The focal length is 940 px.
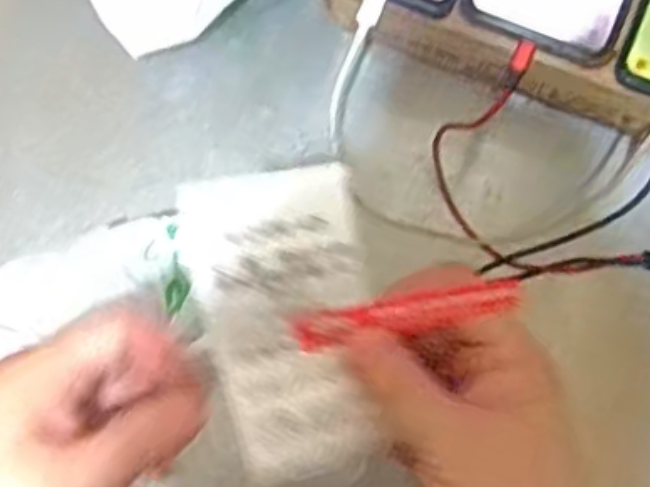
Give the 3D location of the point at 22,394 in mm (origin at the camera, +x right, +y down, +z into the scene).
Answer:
(-108, 54, 341)

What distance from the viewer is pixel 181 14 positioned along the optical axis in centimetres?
52.4

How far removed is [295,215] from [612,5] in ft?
0.79

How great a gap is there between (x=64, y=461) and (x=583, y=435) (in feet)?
1.02

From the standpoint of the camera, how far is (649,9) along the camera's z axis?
1.533 ft

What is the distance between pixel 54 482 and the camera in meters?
0.33

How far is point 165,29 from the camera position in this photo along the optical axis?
1.727 feet

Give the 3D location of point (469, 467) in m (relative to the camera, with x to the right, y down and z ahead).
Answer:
(0.049, 0.076, 0.328)

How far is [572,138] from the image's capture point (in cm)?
55.8

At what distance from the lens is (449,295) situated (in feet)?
1.07

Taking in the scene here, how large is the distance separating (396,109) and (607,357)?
0.609 feet

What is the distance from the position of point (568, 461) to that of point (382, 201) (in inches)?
9.61

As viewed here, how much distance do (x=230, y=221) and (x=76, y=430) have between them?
0.10 meters

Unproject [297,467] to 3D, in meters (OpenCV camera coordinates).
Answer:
(-0.010, 0.081, 0.349)

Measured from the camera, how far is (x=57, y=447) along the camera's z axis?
337mm

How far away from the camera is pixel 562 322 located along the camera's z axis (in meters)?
0.54

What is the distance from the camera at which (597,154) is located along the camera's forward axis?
555 mm

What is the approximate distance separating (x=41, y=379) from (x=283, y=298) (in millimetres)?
97
